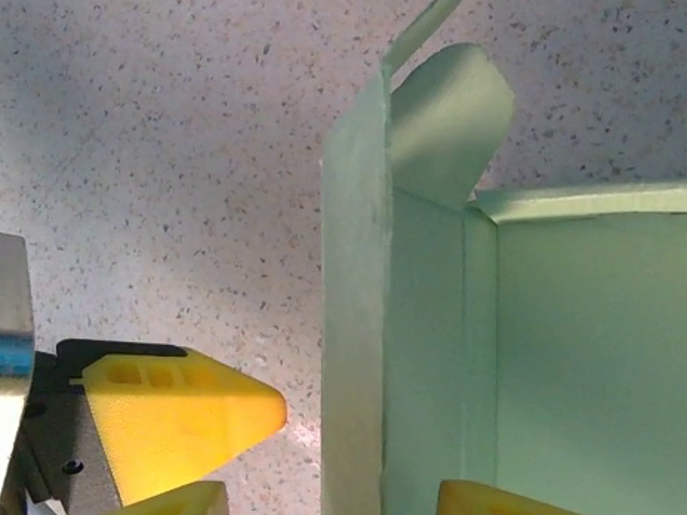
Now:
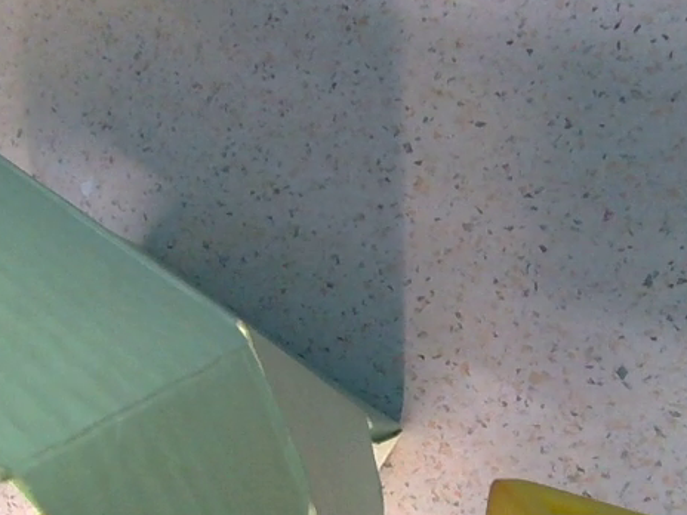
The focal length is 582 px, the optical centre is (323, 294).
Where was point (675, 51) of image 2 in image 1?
out of view
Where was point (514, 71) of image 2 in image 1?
out of view
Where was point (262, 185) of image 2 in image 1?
[597, 161]
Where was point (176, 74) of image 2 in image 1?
[490, 7]
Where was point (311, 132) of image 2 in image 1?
[675, 107]
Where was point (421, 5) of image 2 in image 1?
out of view
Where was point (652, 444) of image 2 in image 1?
out of view
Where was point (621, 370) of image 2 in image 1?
out of view
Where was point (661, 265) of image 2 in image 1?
out of view
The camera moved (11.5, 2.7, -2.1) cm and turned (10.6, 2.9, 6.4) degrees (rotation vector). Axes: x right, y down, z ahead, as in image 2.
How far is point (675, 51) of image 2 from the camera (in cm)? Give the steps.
In image 1: out of view, so can't triangulate
Estimated depth ≈ 19.3 cm
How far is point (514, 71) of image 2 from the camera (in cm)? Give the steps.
In image 1: out of view, so can't triangulate
Estimated depth ≈ 21.4 cm
